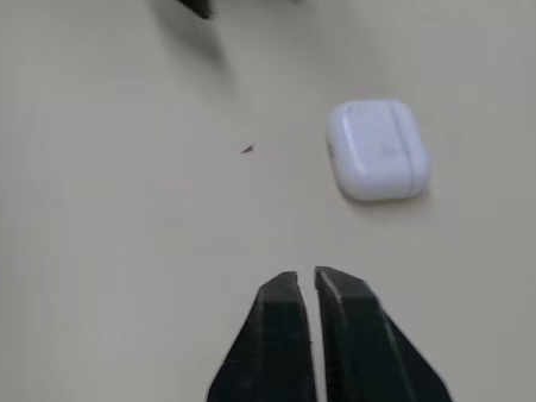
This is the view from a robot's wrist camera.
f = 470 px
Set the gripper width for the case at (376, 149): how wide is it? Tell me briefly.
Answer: That'd be about 4.2 centimetres.
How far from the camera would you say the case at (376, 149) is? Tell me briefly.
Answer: Depth: 20.6 centimetres.
